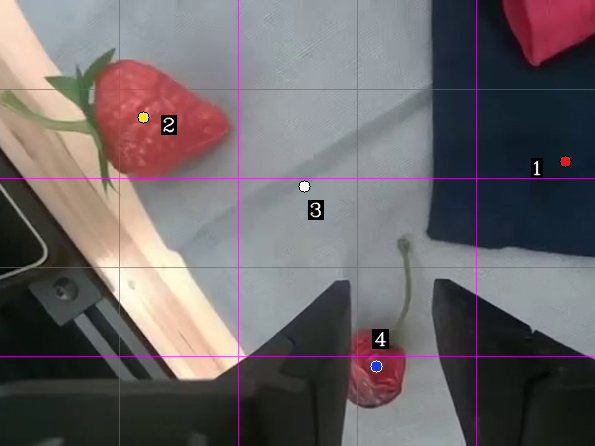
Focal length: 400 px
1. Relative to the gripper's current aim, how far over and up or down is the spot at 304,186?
Left by 2.6 cm, up by 2.3 cm.
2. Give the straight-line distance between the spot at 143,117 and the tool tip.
8.1 cm.
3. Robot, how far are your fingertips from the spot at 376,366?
2.1 cm.
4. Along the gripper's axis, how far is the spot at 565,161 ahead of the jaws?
1.4 cm.
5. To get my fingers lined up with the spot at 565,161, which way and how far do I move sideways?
Right by 4.8 cm.
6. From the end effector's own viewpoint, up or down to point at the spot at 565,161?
Up.
